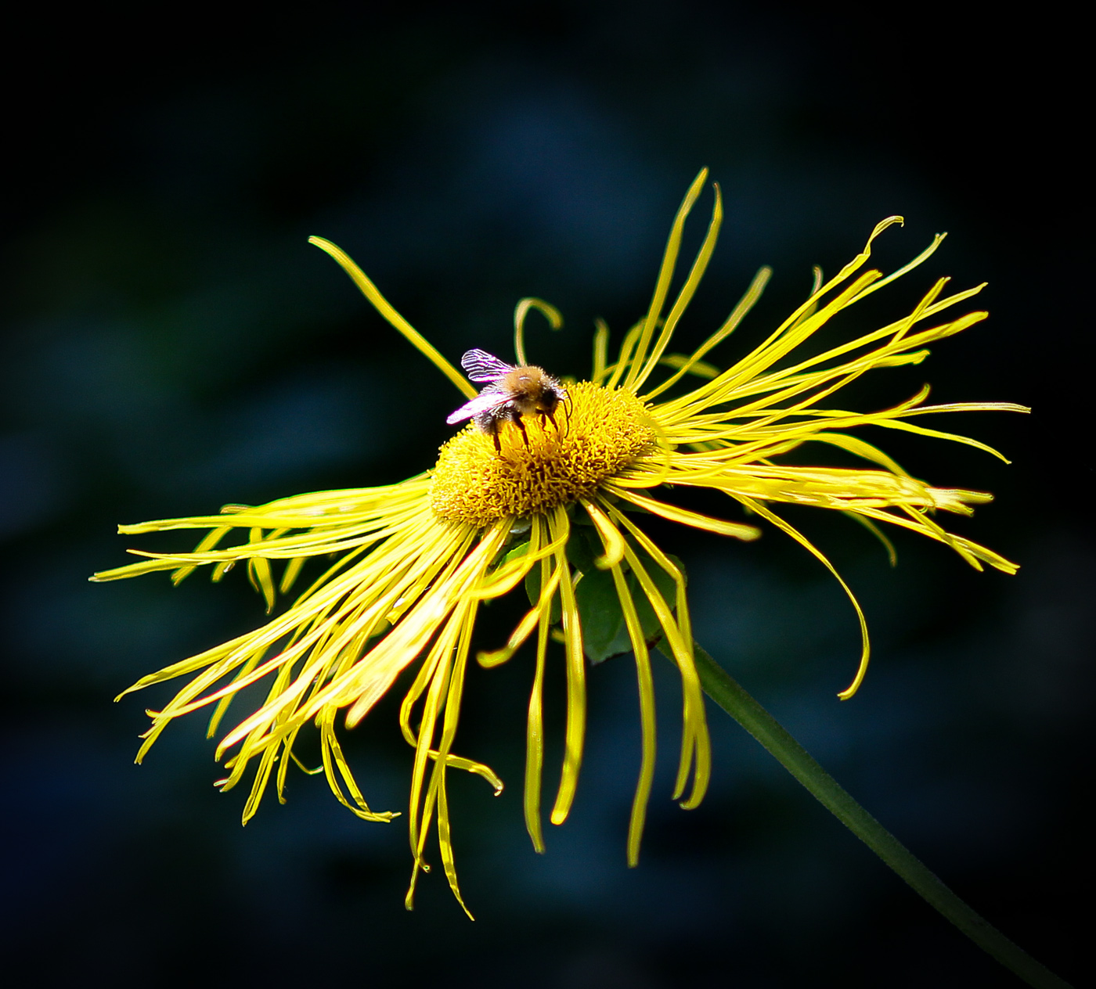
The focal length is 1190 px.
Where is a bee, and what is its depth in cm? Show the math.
Pixel: (506, 394)
Edges: (454, 412), (566, 397)
Size in pixels = √((566 − 454)² + (412 − 397)²) = 113 px
Physical size ≈ 1.3 cm
Depth = focal length × physical size ÷ size in pixels = 1190 × 1.3 ÷ 113 = 13.7 cm
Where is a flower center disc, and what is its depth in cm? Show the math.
Pixel: (539, 458)
Edges: (430, 501), (649, 416)
Size in pixels = √((649 − 430)² + (501 − 416)²) = 235 px
Physical size ≈ 2.9 cm
Depth = focal length × physical size ÷ size in pixels = 1190 × 2.9 ÷ 235 = 14.7 cm
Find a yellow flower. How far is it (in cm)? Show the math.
Pixel: (553, 539)
Edges: (139, 756), (981, 315)
Size in pixels = √((981 − 139)² + (756 − 315)²) = 950 px
Physical size ≈ 11.3 cm
Depth = focal length × physical size ÷ size in pixels = 1190 × 11.3 ÷ 950 = 14.2 cm
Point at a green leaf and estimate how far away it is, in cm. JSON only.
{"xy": [600, 616], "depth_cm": 12.8}
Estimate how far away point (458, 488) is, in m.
0.150
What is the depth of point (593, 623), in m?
0.127
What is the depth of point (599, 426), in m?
0.146
